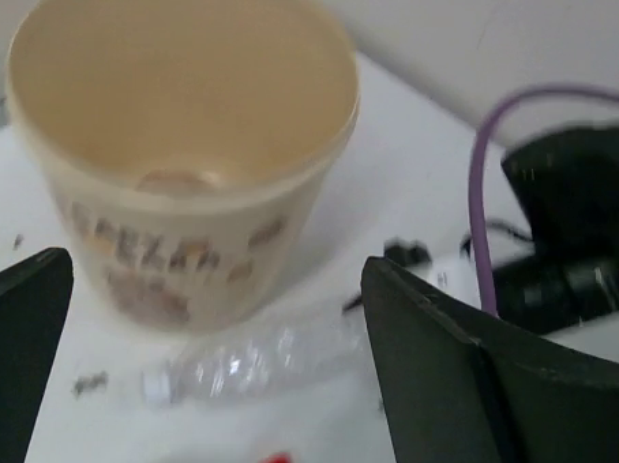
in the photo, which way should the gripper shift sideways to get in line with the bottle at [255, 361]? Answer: right
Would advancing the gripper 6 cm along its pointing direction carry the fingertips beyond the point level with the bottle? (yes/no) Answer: no
